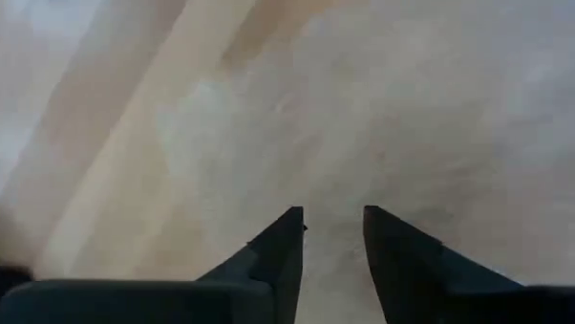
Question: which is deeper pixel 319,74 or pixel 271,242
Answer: Pixel 319,74

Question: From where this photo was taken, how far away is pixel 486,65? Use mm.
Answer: About 111 millimetres

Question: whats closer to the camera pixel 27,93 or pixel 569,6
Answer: Pixel 569,6

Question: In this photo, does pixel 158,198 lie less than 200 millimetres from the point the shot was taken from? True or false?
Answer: True

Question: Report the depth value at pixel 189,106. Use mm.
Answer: About 139 millimetres

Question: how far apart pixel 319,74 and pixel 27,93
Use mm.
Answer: About 149 millimetres

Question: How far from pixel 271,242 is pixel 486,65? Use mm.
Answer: About 101 millimetres

